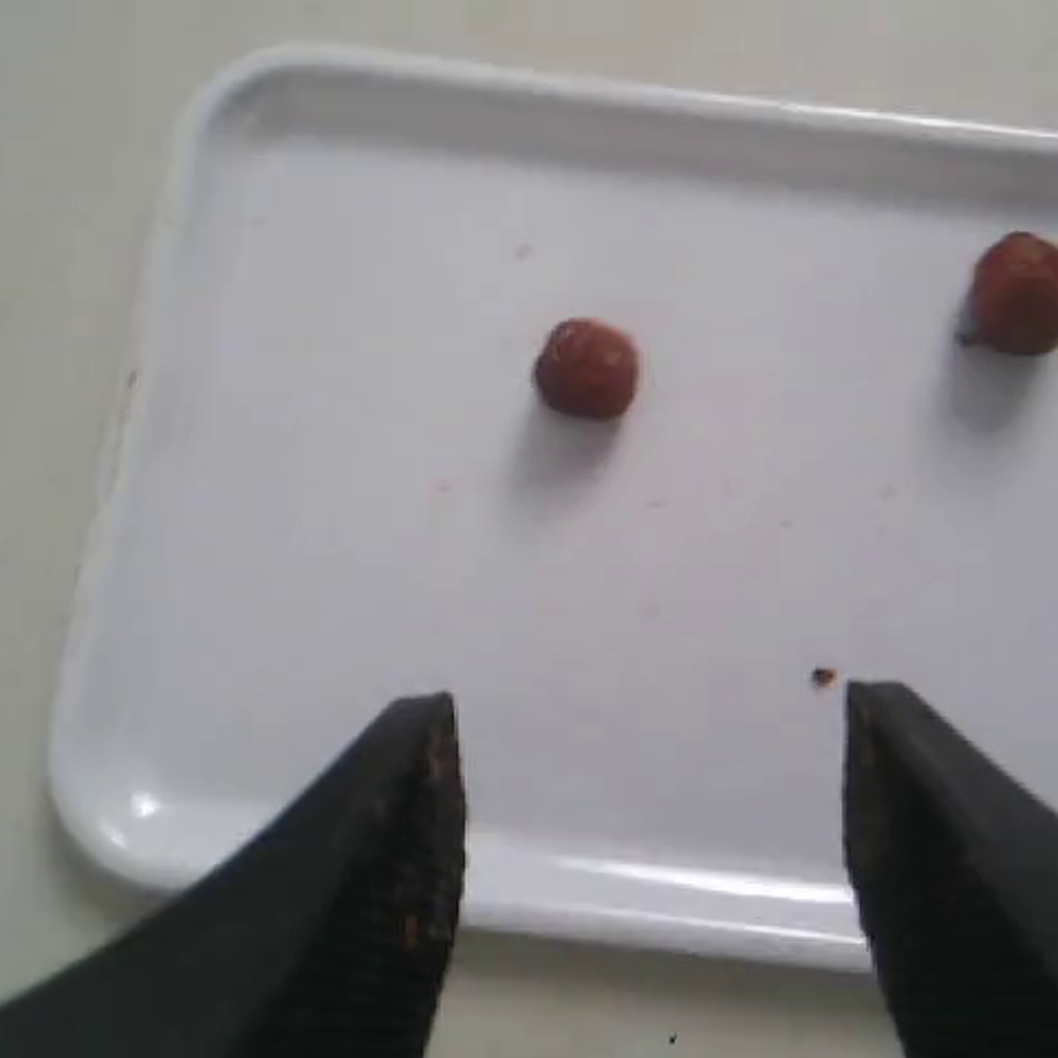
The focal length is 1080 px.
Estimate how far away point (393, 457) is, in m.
0.261
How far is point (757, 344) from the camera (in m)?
0.263
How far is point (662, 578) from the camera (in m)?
0.257
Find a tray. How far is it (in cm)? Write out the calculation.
Pixel: (347, 519)
Edges: (611, 939), (712, 97)
Apparent size = √((712 − 611)² + (939 − 97)²) = 848 px
Real size ≈ 19.8 cm
Depth = focal length × real size / apparent size = 1080 × 19.8 / 848 = 25.2 cm
